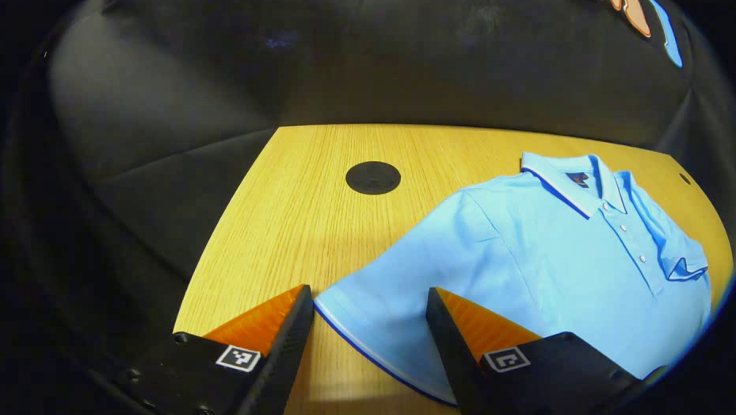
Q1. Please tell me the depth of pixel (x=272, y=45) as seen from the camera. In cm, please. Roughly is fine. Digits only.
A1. 23

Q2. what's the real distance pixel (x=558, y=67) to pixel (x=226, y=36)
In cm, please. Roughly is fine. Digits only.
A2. 45

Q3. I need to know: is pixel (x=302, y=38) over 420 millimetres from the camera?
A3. No.

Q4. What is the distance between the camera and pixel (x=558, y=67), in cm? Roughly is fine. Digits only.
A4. 23

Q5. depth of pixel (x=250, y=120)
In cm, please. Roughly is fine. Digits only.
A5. 29

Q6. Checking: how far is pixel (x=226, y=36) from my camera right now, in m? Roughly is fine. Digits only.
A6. 0.20

